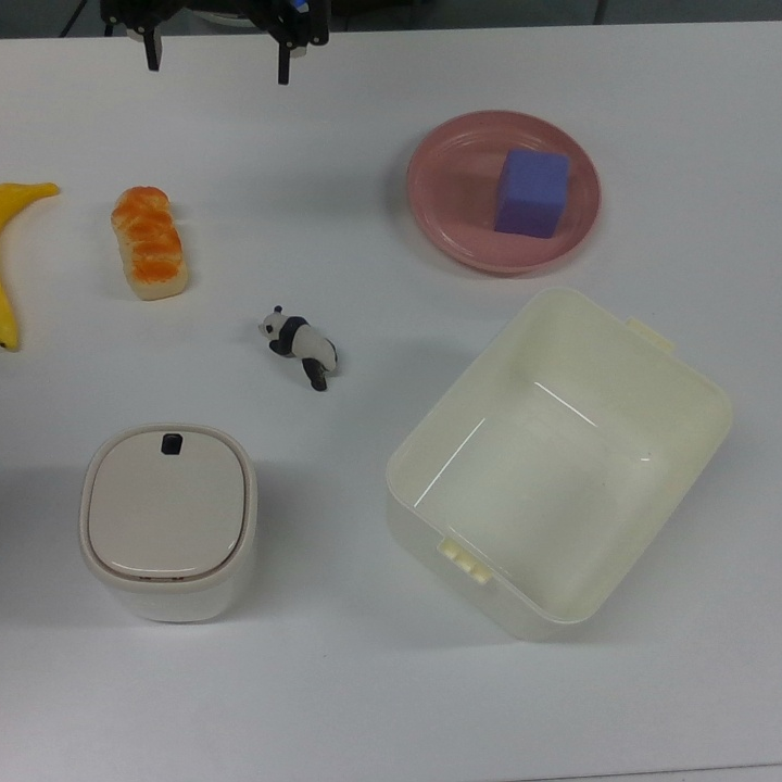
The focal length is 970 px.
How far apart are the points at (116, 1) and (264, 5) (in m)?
0.096
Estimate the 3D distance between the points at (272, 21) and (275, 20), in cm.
0.4
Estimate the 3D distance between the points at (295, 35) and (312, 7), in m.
0.032
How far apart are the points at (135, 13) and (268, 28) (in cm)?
9.1
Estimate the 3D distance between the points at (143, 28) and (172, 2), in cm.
3.9
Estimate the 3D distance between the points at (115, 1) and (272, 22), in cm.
10.2
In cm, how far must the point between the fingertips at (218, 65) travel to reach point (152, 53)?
4.9
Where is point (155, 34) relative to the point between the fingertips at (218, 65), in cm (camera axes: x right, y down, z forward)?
-4.1, -1.3, -2.5
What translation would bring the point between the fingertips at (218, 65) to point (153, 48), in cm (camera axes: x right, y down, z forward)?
-4.2, -0.3, -2.7
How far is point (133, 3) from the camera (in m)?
0.645
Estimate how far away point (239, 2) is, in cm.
61.0
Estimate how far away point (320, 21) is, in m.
0.631
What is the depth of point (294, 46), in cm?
65.3
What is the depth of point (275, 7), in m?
0.634
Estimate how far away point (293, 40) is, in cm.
64.9
